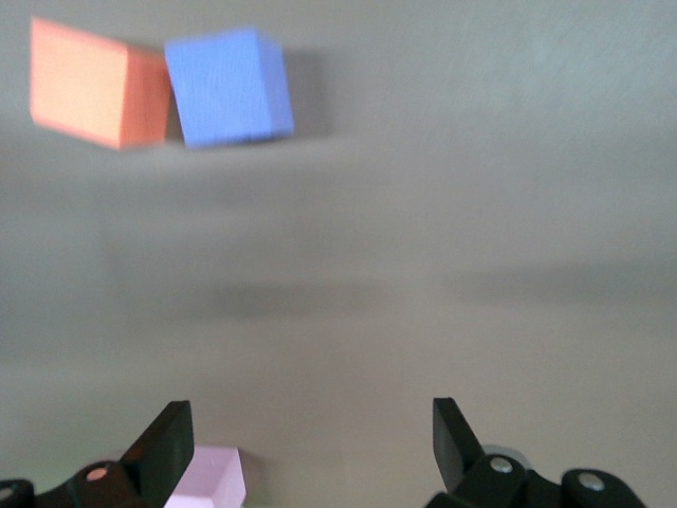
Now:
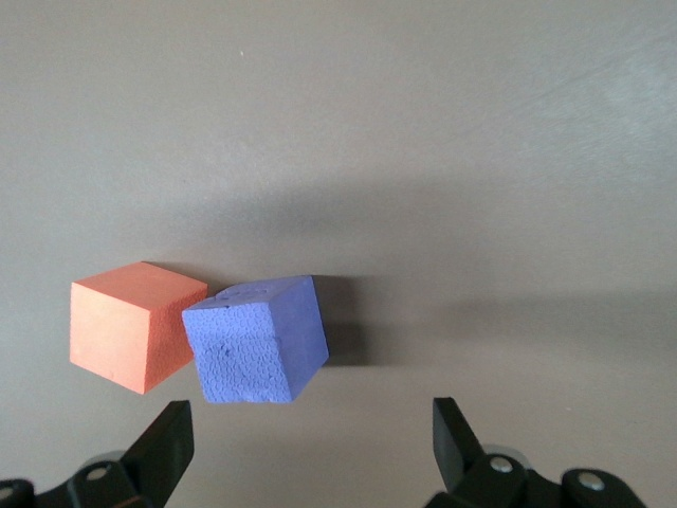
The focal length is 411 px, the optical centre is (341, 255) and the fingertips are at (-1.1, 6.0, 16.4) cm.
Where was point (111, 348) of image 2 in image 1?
[81, 96]
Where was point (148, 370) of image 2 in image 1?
[124, 123]
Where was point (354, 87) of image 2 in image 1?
out of view
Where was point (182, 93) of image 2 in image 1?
out of view
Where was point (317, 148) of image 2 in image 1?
out of view
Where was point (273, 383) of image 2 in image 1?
[255, 113]
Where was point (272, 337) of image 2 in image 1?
[257, 69]
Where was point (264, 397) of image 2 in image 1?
[246, 129]
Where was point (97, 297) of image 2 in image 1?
[63, 40]
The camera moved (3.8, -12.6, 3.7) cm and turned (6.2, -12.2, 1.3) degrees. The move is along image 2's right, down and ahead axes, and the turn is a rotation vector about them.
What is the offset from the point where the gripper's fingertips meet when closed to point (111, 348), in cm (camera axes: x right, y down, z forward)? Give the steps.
Match in image 1: (81, 96)
Lens distortion: small
Without the rotation = (81, 96) rotated by (-6.2, 12.2, -1.3) degrees = (194, 162)
Disparity in y = 162 - 348 = -186 px
Pixels from centre = 162 - 255 = -93 px
Depth = (focal length × move down - pixels from centre × move ahead) / disparity = (411 × (-12.6) - (-93) × 3.7) / (-186) = (-5178.6 - (-344.1)) / (-186) = -4834.5 / (-186) = 26.0 cm
Right of the camera ≈ -14.7 cm
Down from the camera ≈ 6.0 cm
From the fingertips = (right, down, depth) - fingertips = (-14.7, 6.0, 26.0) - (-1.1, 6.0, 16.4) = (-13.6, 0.0, 9.6) cm
Would closing now pinch that exact spot? no
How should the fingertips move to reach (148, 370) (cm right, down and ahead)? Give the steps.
Match in image 1: (124, 123)
Lens distortion: small
Without the rotation = (124, 123) rotated by (-6.2, 12.2, -1.3) degrees = (228, 183)
Disparity in y = 183 - 370 = -187 px
Pixels from centre = 183 - 255 = -72 px
Depth = (focal length × move down - pixels from centre × move ahead) / disparity = (411 × (-12.6) - (-72) × 3.7) / (-187) = (-5178.6 - (-266.4)) / (-187) = -4912.2 / (-187) = 26.3 cm
Right of the camera = (x - centre x) × depth / focal length = (148 - 341) × 26.3 / 411 = -12.4 cm
Down from the camera = (y - centre y) × depth / focal length = (370 - 255) × 26.3 / 411 = 7.4 cm
From the fingertips = (right, down, depth) - fingertips = (-12.4, 7.4, 26.3) - (-1.1, 6.0, 16.4) = (-11.3, 1.4, 9.9) cm
Would closing now pinch that exact spot? no
